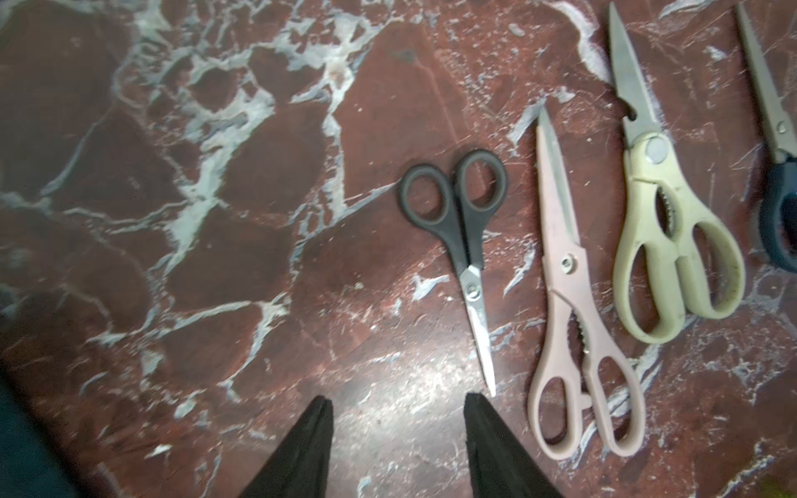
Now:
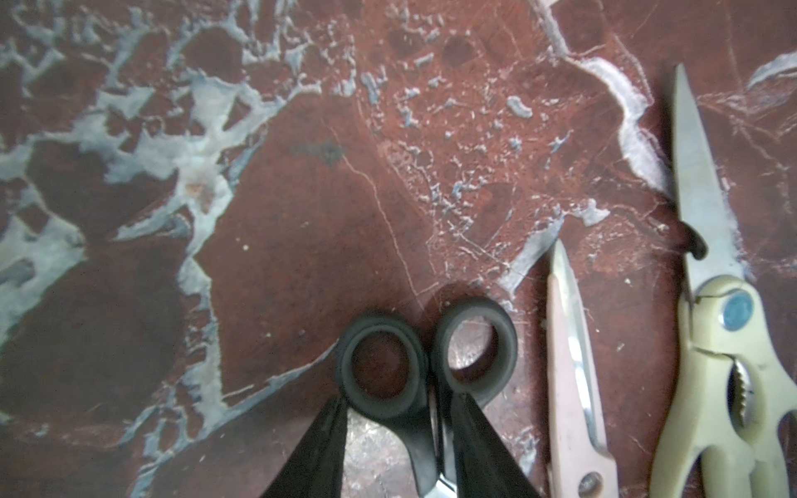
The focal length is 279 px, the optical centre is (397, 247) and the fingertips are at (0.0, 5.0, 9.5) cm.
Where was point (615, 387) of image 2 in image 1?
[586, 211]
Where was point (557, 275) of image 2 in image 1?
[542, 127]
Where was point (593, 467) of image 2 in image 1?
[571, 251]
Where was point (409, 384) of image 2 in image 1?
[443, 205]
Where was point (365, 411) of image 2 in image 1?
[417, 224]
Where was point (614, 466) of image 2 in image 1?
[584, 252]
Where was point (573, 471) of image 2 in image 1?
[557, 251]
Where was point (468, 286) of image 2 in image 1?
[488, 139]
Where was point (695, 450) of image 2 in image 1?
[636, 243]
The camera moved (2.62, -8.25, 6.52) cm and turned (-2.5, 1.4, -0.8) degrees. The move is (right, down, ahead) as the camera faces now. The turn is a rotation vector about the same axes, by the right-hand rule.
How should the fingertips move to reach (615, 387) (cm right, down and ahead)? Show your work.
Same point in image 1: (586, 211)
Lens distortion: small
Corrected for the turn = (586, 211) rotated by (2.5, -1.4, 0.8) degrees = (578, 202)
Disparity in y = 202 − 387 = -185 px
Pixels from centre = 202 − 247 = -45 px
Depth = (focal length × move down − pixels from centre × move ahead) ÷ disparity = (279 × (-8.25) − (-45) × 6.52) ÷ (-185) = (-2301.75 − (-293.4)) ÷ (-185) = -2008.35 ÷ (-185) = 10.9 cm
Right of the camera ≈ 8.5 cm
Down from the camera ≈ 5.1 cm
Offset = (right, down, depth) − fingertips = (8.5, 5.1, 10.9) − (0.0, 5.0, 9.5) = (8.5, 0.1, 1.4) cm
If I closed now, would that point be between the fingertips? no
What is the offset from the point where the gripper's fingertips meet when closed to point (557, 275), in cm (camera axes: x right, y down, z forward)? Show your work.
Same point in image 1: (542, 127)
Lens distortion: small, but non-square pixels can throw off triangulation
Estimated depth ≈ 9.9 cm
Right of the camera = (x − centre x) × depth ÷ focal length = (557 − 397) × 9.9 ÷ 279 = 5.7 cm
Down from the camera = (y − centre y) × depth ÷ focal length = (275 − 247) × 9.9 ÷ 279 = 1.0 cm
Offset = (right, down, depth) − fingertips = (5.7, 1.0, 9.9) − (0.0, 5.0, 9.5) = (5.7, -4.0, 0.4) cm
If I closed now, would that point be between the fingertips? no
